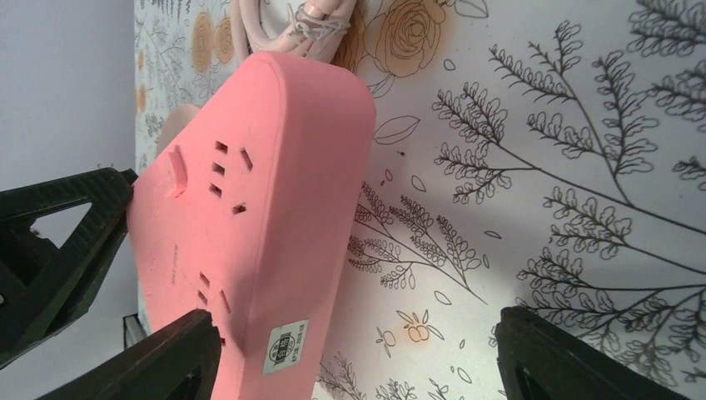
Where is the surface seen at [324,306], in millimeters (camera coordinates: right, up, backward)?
(-9, -29, -102)

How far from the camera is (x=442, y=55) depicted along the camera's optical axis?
0.351ft

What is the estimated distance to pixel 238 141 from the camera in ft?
0.301

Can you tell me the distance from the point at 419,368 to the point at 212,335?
0.071 m

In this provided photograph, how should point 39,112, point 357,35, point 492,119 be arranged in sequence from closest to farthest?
1. point 492,119
2. point 357,35
3. point 39,112

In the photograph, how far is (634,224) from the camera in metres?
0.075

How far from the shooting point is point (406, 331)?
0.125 meters

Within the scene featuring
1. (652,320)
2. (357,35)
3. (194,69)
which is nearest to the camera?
(652,320)

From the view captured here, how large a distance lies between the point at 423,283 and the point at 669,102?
7.8 centimetres

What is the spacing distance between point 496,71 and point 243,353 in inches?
3.96

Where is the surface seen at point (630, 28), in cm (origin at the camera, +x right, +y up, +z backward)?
(5.8, 3.6, -7.4)

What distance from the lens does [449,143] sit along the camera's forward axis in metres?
0.107

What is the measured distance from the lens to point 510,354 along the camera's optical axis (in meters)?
0.082

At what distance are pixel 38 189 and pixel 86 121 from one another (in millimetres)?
340

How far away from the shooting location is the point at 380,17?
124 mm

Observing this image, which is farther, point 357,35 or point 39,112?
point 39,112

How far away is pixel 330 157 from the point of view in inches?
3.35

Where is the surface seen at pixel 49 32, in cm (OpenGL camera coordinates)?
(-32.5, 18.2, -37.8)

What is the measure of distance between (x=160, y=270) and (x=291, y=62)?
0.346 feet

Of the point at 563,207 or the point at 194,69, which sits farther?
the point at 194,69

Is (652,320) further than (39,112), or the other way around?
(39,112)

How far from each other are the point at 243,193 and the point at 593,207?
8.3 cm

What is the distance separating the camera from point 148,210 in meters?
0.148
